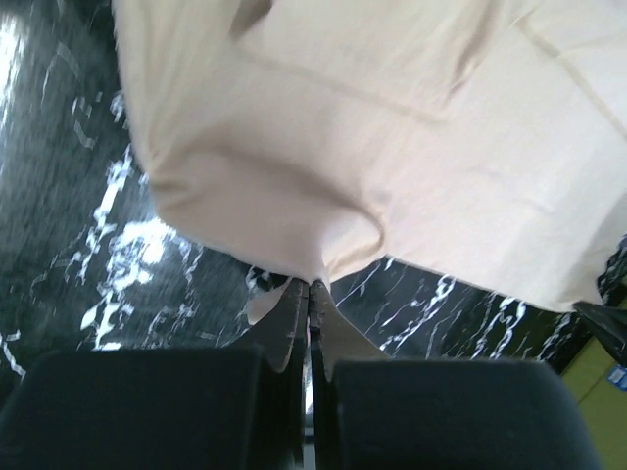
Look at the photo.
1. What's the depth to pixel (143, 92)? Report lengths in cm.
19.9
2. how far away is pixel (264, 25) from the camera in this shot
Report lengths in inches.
8.2
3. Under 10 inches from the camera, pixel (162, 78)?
yes
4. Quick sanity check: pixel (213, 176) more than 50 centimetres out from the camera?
no
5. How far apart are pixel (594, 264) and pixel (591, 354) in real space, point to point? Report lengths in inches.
6.0
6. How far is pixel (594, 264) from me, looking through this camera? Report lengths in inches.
20.8
